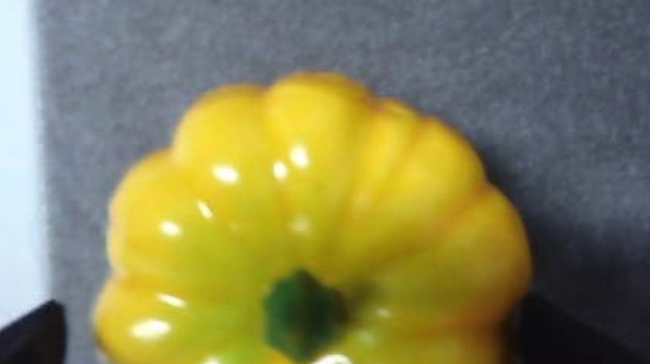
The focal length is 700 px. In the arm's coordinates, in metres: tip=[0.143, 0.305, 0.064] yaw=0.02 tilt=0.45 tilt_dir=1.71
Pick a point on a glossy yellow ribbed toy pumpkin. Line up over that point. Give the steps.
Glossy yellow ribbed toy pumpkin: pixel (311, 295)
Going straight down, the gripper lands at: (297, 322)
Error right in the picture ≈ 0.003 m
Error up in the picture ≈ 0.007 m
Picture right, in the arm's axes = (cos(yaw), sin(yaw)) = (cos(0.02), sin(0.02)) = (1.000, 0.020)
Picture up, in the arm's axes = (-sin(yaw), cos(yaw)) = (-0.020, 1.000)
Move = error right × picture right + error up × picture up = 0.003 × (1.000, 0.020) + 0.007 × (-0.020, 1.000) = (0.003, 0.007) m
Target = tip + move = (0.143, 0.305) + (0.003, 0.007) = (0.146, 0.312) m
Distance to move = √(0.003² + 0.007²) = 0.008 m
Lined up already (within 0.02 m)? 0.008 < 0.02, so yes
